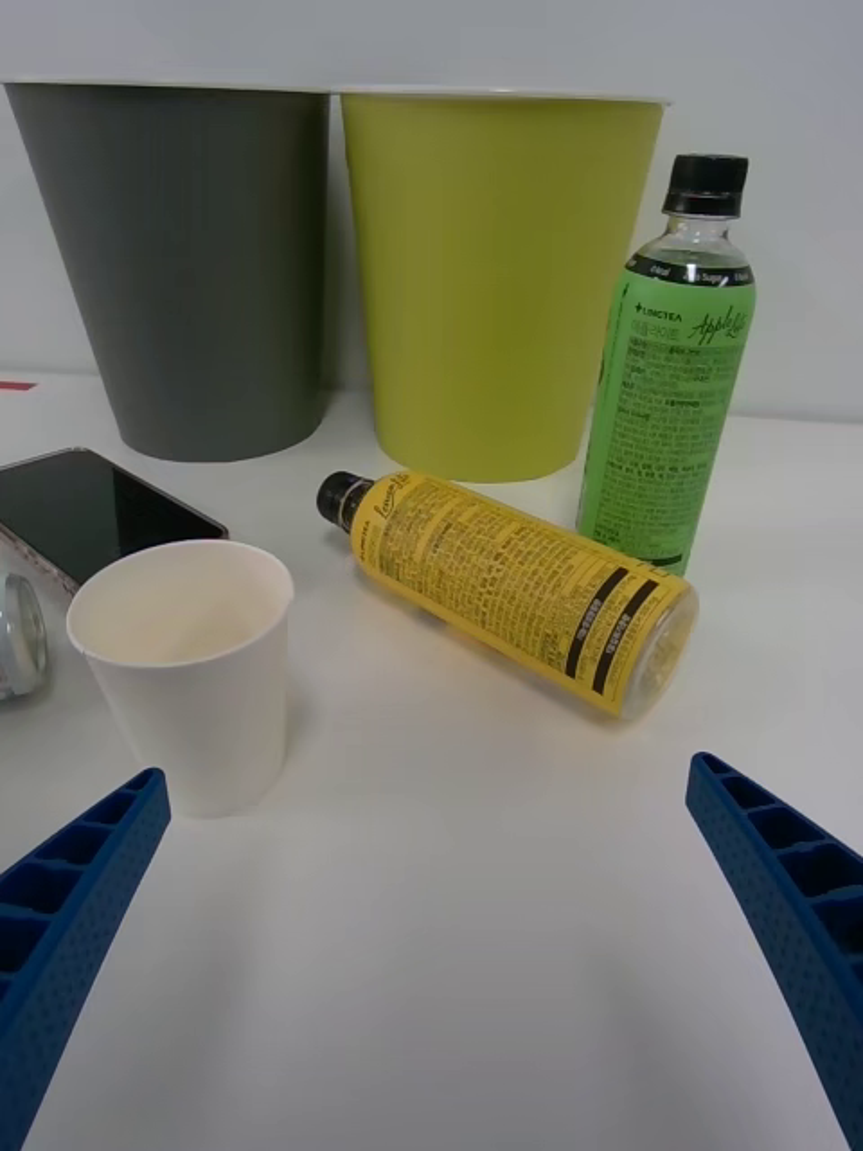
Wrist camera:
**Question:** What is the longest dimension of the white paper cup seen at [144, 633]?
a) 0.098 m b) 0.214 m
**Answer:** a

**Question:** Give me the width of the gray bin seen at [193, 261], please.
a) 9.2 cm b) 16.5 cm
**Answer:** b

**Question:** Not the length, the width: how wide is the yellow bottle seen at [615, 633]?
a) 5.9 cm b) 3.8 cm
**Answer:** a

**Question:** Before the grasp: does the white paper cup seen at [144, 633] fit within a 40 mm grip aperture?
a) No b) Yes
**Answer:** a

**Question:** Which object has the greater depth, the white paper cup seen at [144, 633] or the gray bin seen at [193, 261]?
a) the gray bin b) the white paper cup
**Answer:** a

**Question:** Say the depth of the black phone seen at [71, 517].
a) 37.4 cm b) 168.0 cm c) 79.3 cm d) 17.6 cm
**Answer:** a

